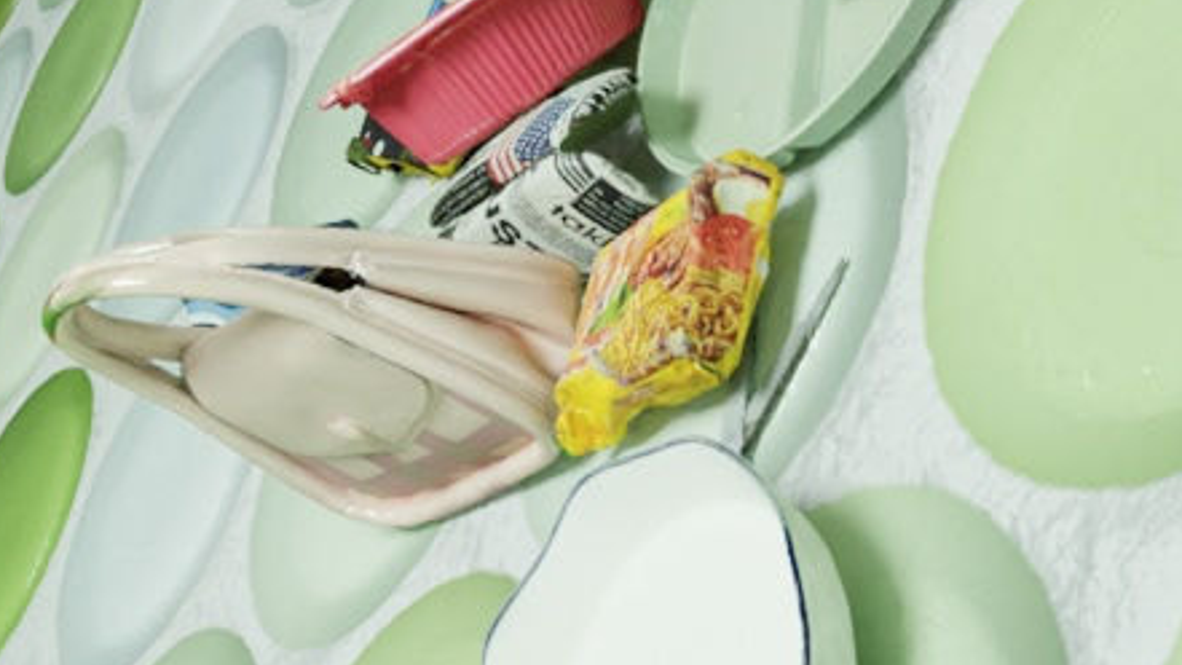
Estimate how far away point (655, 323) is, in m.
1.023
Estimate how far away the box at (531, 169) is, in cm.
116.8
